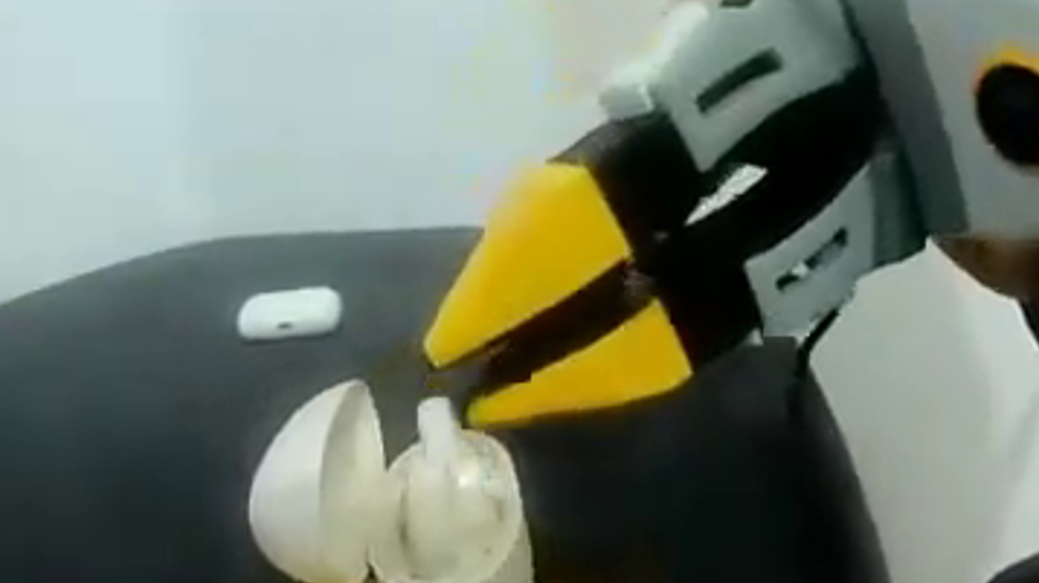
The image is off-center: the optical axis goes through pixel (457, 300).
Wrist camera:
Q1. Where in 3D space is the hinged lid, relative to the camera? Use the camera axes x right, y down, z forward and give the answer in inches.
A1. [-0.9, 1.2, 3.8]

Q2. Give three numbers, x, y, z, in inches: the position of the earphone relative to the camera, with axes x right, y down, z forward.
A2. [-0.2, 0.9, 4.3]

